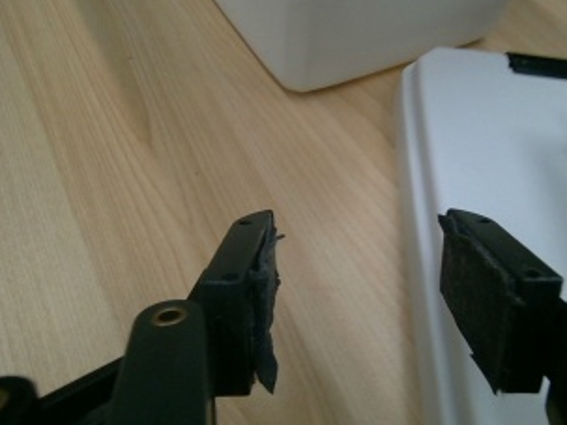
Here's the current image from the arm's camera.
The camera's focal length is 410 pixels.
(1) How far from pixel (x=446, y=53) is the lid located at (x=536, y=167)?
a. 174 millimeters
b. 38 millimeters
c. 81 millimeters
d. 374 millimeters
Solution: c
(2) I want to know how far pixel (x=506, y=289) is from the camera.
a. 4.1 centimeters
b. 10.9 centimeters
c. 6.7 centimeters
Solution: c
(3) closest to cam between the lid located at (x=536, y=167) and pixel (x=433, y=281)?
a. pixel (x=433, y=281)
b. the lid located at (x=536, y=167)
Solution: a
